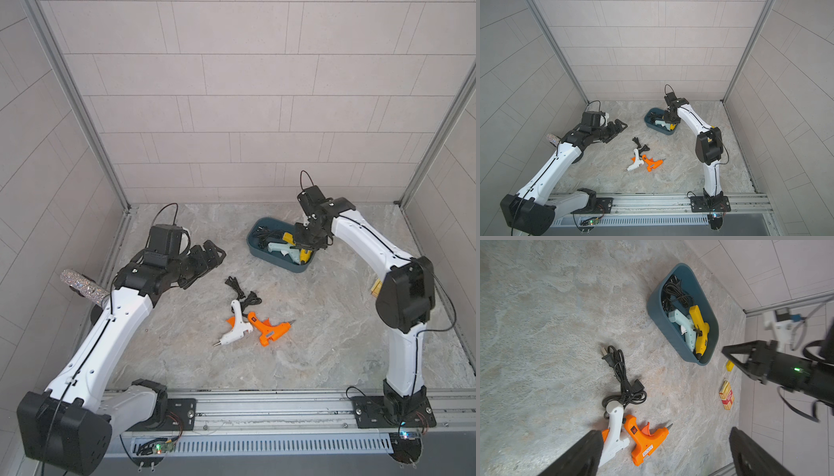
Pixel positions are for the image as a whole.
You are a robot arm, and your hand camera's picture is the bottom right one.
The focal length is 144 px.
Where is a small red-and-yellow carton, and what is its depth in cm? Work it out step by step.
Pixel: (727, 395)
Edge pixels: (723, 383), (730, 408)
Apparent span = √((730 - 723)² + (408 - 383)²) = 26 px
Physical span ≈ 11.0 cm
Distance from the camera = focal length × physical span / apparent span = 144 × 11.0 / 26 = 60.9 cm
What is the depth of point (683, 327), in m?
0.42
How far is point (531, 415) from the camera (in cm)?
21.5
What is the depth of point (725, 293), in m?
0.63
